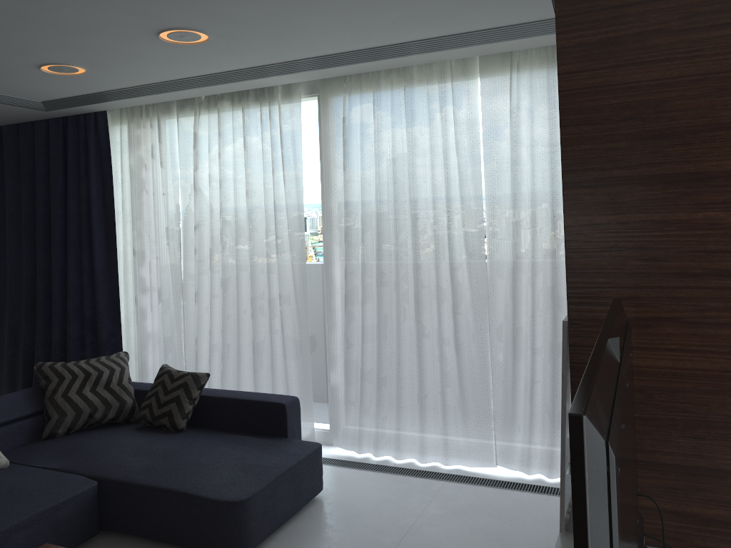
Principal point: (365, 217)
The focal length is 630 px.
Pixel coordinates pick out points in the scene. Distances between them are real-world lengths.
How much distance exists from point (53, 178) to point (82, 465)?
278 centimetres

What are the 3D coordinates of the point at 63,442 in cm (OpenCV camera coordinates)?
(-179, 133, 373)

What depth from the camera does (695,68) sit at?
192 centimetres

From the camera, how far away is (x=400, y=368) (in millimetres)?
4097

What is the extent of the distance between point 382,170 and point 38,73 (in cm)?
221

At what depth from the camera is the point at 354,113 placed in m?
4.26

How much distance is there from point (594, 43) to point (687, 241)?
0.69 m

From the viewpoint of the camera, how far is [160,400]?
3.96 metres

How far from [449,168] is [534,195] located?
55 cm

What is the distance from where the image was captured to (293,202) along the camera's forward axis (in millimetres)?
4512

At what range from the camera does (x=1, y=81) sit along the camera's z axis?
13.2 feet

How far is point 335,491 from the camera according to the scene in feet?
12.1

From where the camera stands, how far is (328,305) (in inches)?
170

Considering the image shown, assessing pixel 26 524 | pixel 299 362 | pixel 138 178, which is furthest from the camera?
pixel 138 178

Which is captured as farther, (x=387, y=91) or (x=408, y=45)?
(x=387, y=91)

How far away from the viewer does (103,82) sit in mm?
4153

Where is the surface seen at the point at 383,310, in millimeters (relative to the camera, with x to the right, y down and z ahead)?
(119, 610, 4138)

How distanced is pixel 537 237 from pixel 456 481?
1.55 meters

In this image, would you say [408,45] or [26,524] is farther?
[408,45]

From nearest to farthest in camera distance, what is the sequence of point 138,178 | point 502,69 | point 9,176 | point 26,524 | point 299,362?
point 26,524 → point 502,69 → point 299,362 → point 138,178 → point 9,176

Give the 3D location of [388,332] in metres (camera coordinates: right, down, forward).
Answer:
(0.15, 0.76, 4.16)

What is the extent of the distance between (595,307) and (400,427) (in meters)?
2.37

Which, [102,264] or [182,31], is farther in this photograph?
[102,264]
